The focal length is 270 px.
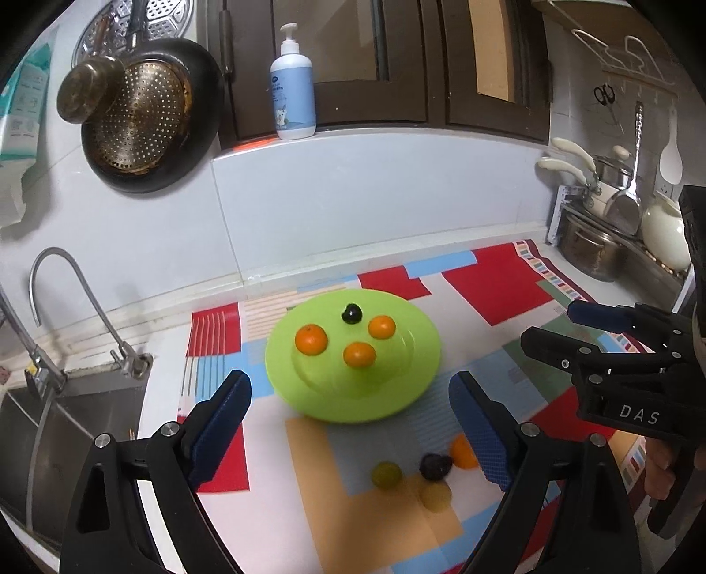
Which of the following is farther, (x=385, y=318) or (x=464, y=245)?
(x=464, y=245)

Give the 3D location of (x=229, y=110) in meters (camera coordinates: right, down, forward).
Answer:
(-0.184, -0.290, 0.311)

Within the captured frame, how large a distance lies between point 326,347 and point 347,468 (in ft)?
0.53

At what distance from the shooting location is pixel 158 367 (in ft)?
1.10

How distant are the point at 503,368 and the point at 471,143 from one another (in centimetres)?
37.3

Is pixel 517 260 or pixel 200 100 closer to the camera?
pixel 200 100

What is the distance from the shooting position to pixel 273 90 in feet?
0.93

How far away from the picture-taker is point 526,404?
25.3cm

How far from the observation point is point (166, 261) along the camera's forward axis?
35.6cm

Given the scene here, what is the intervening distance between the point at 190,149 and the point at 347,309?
11.94 inches

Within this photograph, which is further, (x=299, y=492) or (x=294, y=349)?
(x=294, y=349)

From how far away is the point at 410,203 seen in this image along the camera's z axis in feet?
1.41

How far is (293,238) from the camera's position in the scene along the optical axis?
0.41 meters

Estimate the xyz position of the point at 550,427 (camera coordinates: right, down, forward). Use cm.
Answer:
(23.1, 14.6, 22.2)

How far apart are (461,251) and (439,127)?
249mm

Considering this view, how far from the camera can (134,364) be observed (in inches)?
12.94

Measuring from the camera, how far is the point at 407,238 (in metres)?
0.47
